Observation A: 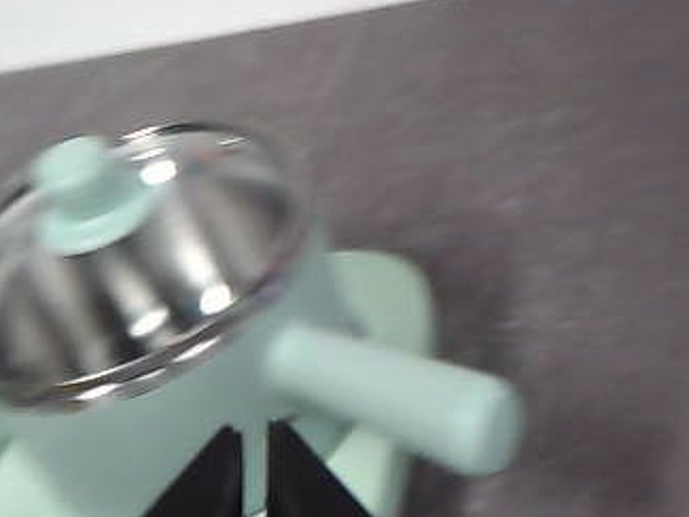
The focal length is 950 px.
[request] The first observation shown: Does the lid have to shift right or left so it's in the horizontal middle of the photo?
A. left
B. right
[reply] B.
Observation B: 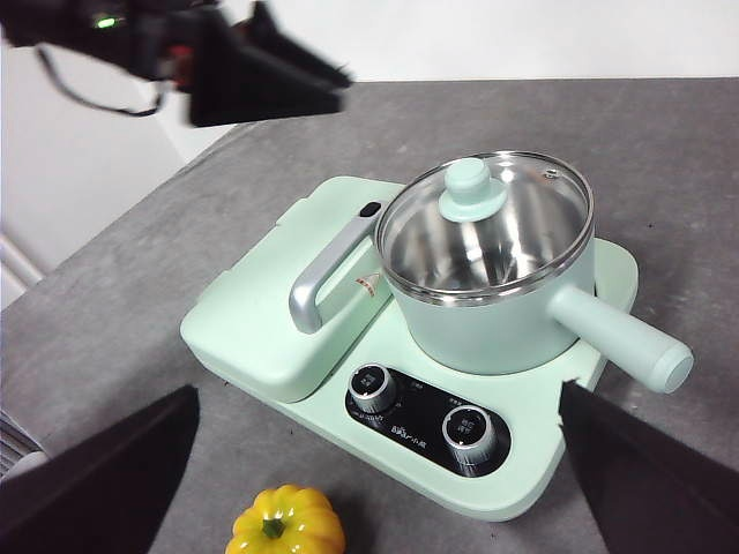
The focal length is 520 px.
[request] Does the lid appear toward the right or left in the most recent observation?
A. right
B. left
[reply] A.
